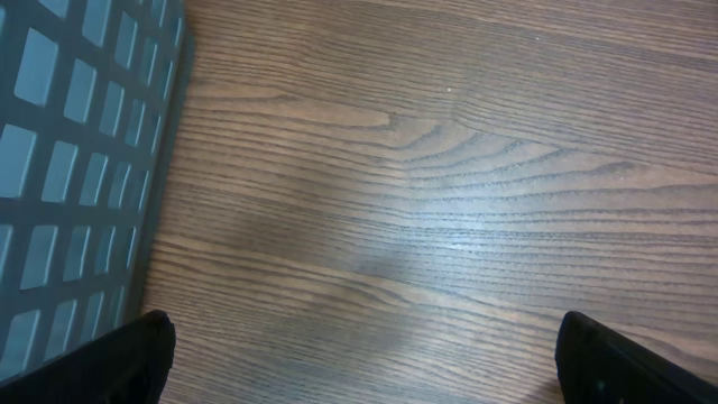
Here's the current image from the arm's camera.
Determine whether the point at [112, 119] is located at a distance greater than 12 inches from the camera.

No.

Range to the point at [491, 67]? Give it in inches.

11.2 inches.

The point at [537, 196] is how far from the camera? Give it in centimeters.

27.4 centimeters.

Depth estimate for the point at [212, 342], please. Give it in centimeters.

26.4 centimeters.

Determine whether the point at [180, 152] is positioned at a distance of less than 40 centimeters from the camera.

Yes.

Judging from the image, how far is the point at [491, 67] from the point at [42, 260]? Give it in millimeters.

301 millimeters.

